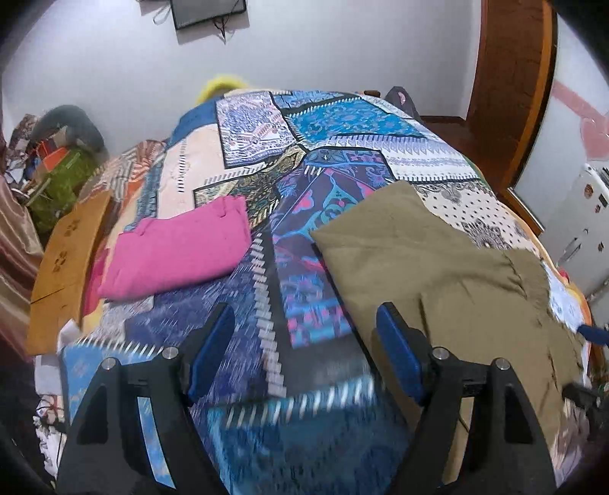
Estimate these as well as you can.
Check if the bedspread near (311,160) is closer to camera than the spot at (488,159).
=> yes
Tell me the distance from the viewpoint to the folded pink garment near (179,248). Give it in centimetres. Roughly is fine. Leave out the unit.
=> 30
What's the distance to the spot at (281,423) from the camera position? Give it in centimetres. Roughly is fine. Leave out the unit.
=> 13
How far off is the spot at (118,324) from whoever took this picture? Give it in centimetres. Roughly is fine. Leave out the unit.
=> 19
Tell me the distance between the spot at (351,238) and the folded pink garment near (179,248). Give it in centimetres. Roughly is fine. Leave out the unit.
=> 24
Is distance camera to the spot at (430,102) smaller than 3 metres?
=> yes
